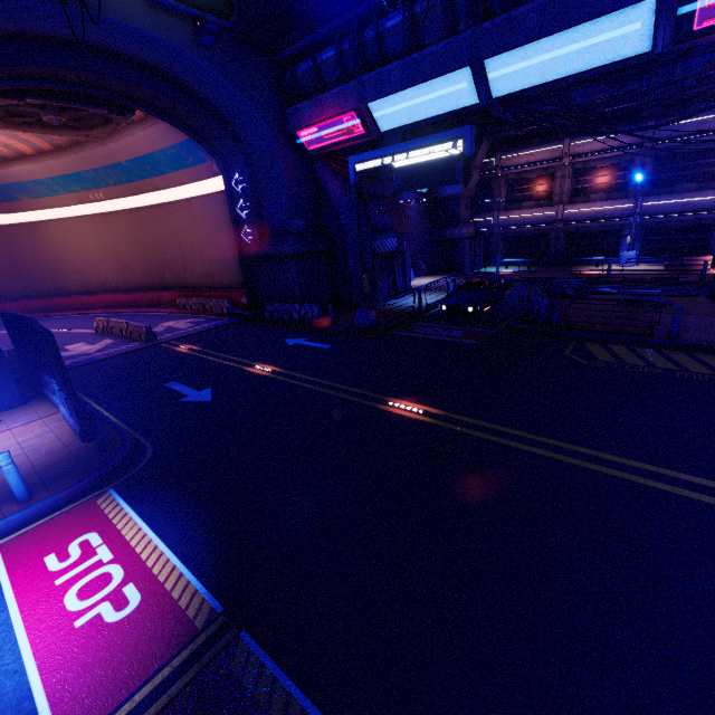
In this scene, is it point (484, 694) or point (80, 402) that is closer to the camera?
point (484, 694)

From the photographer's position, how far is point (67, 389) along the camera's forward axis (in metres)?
9.12

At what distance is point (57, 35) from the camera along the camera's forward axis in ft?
42.0

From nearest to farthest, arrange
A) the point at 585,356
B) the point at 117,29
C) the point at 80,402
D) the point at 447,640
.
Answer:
the point at 447,640
the point at 80,402
the point at 585,356
the point at 117,29

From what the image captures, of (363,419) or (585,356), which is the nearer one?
(363,419)

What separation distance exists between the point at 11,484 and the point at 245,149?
60.6ft

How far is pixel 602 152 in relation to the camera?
26.1m

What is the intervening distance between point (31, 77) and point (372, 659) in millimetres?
22232

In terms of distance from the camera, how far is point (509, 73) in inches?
478

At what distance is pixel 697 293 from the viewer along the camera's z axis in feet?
54.0

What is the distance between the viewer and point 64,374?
8523mm

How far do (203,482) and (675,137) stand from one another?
33.7m

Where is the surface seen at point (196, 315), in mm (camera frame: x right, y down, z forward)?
(-11261, -2922, 24938)

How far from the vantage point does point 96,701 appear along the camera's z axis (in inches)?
154

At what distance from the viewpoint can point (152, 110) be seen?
17688 millimetres

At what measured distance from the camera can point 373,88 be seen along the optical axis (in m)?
14.7

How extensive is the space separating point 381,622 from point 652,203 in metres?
32.0

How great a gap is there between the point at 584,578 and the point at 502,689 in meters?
1.89

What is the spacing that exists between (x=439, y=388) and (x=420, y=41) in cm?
1306

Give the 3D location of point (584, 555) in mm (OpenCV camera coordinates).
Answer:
(3190, 2782, 5016)

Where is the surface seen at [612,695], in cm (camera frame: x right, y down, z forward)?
(254, 337, 356)

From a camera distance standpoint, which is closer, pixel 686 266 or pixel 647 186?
pixel 686 266

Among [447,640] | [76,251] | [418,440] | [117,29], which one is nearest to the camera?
[447,640]
